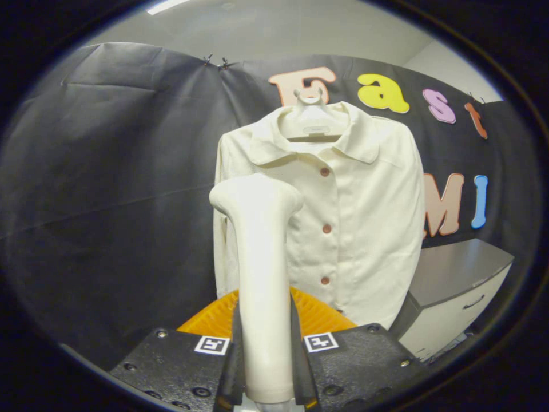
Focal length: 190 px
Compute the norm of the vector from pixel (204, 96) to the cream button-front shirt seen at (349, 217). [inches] 26.8
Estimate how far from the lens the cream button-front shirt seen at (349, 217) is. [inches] 11.1
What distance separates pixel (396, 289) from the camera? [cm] 25.1
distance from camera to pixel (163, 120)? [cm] 43.2
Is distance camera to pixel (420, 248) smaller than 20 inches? Yes.
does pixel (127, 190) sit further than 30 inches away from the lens No.
